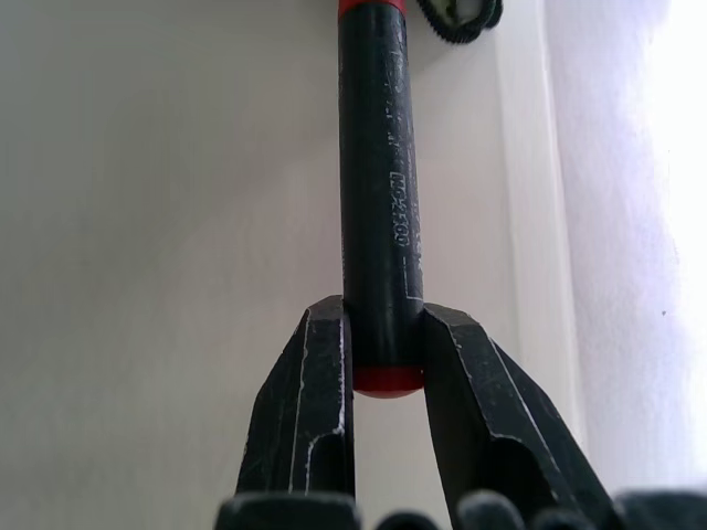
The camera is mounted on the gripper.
Quick check: how far is the marker at (380, 220) from the spot at pixel (388, 192) (cm)? 0.7 cm
Estimate how far from the lens the spot at pixel (388, 192) is. Give it in cm. 9.6 cm
Estimate the camera's range to the marker at (380, 220). Give it in cm. 9.5 cm
